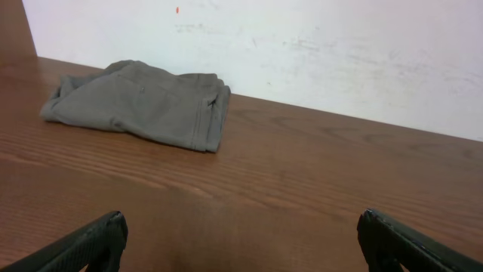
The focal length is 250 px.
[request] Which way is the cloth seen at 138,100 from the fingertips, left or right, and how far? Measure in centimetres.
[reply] 18.3 left
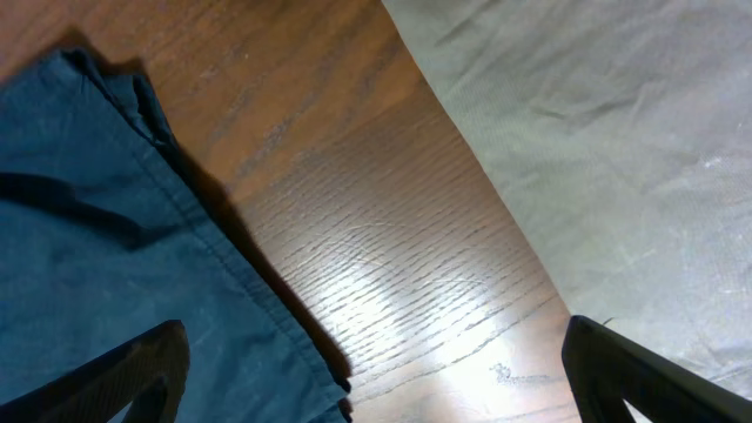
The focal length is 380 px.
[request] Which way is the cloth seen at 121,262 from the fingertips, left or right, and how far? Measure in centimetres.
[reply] 15.6 left
